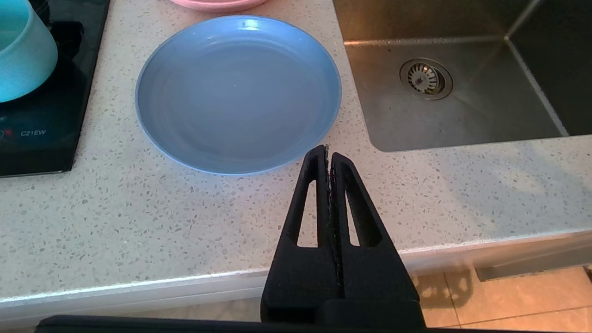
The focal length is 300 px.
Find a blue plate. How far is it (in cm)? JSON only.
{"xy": [238, 92], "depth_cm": 30.9}
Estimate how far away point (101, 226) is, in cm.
23.9
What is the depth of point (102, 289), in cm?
22.3
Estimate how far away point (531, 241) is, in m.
0.274
